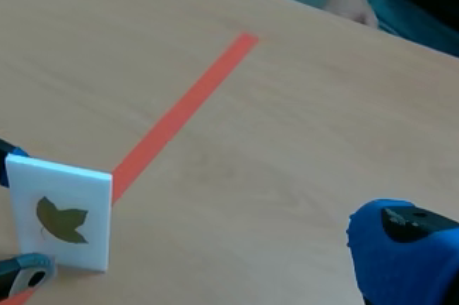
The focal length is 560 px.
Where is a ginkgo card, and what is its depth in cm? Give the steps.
Pixel: (60, 201)
Endpoints: (11, 204), (108, 223)
Size in the image = √((108 − 11)² + (223 − 204)²) = 99 px
True size ≈ 6.1 cm
Distance = focal length × true size / size in the image = 560 × 6.1 / 99 = 34.5 cm
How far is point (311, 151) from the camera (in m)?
0.48
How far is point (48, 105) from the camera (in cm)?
49.2
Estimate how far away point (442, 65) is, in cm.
57.5
